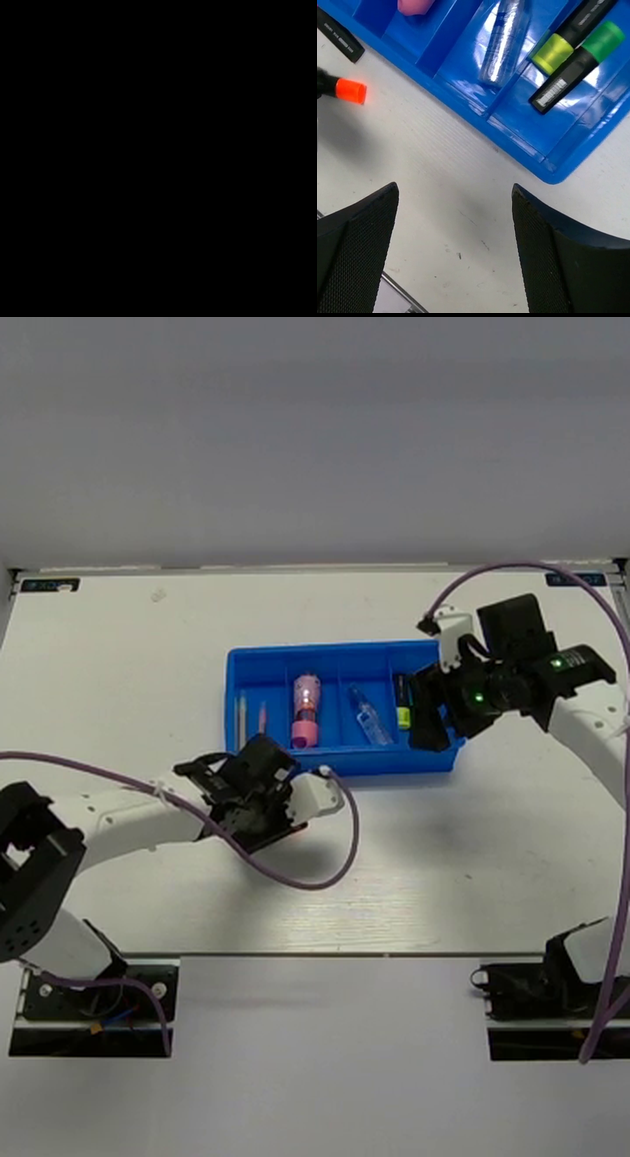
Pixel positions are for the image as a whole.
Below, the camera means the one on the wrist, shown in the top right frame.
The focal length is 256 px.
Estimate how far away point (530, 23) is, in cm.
26.9
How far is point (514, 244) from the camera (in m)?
0.323
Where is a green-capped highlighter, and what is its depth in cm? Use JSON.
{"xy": [579, 62], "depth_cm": 25.2}
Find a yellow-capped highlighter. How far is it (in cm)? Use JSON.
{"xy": [563, 42], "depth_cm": 25.1}
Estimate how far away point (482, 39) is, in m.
0.283
